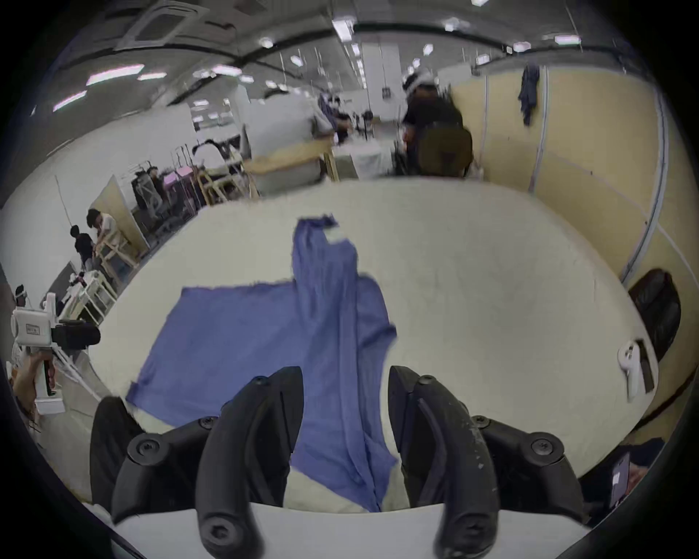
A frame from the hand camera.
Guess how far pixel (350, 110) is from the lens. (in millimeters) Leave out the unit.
4722
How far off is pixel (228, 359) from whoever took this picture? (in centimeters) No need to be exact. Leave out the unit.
33
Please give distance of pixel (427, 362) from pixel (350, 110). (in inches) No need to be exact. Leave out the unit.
266
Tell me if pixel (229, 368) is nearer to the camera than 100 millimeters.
No.
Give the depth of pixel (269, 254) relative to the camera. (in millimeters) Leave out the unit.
562
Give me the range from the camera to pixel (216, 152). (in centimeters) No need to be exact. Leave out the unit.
239
